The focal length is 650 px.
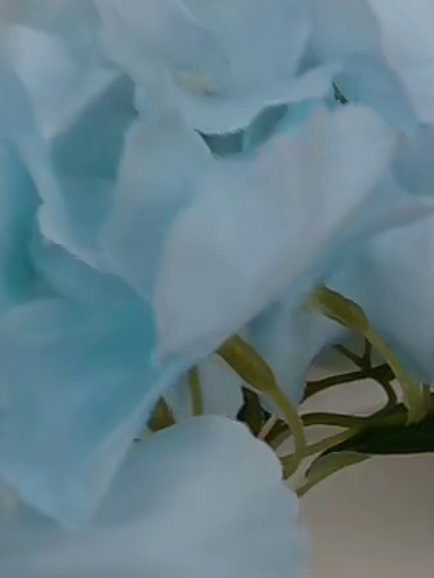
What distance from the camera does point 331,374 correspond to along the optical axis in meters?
0.159

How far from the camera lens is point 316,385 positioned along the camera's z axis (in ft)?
0.524

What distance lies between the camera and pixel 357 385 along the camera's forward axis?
0.525ft

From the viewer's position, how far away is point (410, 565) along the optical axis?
0.546ft

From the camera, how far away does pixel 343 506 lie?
6.48 inches

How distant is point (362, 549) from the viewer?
16.6 cm
